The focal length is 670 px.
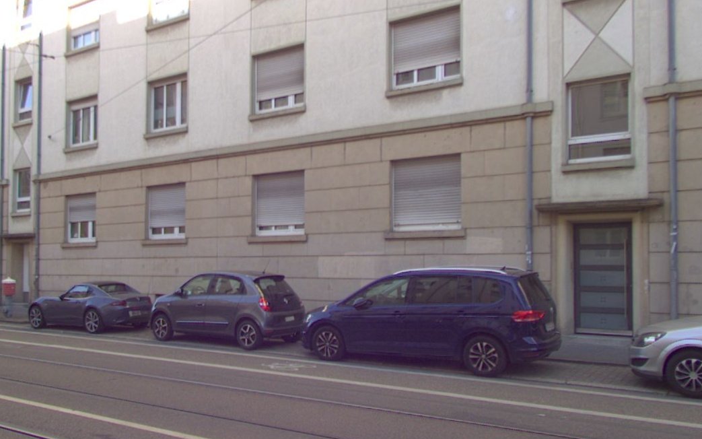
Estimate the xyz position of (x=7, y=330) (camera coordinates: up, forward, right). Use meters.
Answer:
(-2.91, 16.97, -9.29)

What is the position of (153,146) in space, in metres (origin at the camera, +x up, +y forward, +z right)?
(2.20, 20.11, -6.05)

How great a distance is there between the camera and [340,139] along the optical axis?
1669 centimetres

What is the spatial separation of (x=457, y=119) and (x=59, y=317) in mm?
10733

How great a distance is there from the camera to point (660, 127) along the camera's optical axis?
13.4 metres

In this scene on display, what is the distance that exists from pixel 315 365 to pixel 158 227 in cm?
1050

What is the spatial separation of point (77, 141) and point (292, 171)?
9598 mm

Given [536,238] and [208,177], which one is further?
[208,177]

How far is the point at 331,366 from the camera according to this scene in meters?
11.1

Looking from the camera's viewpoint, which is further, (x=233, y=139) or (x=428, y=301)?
(x=233, y=139)

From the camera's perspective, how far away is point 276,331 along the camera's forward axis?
520 inches

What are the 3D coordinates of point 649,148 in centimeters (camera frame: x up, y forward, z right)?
(126, 1351, 543)

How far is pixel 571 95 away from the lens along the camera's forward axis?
1444 centimetres

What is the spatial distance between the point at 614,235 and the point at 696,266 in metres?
1.60

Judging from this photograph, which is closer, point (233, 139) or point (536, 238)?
point (536, 238)

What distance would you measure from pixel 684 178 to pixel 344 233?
7.05 m

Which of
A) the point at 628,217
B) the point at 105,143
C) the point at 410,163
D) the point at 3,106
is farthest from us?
the point at 3,106

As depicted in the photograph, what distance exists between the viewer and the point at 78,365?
9955 mm

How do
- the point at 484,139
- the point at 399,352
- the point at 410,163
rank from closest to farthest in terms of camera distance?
the point at 399,352
the point at 484,139
the point at 410,163

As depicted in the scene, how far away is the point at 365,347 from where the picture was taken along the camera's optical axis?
1161 centimetres

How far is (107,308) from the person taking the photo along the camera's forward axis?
1543 centimetres

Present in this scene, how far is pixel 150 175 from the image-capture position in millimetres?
20040

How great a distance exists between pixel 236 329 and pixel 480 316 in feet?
16.5
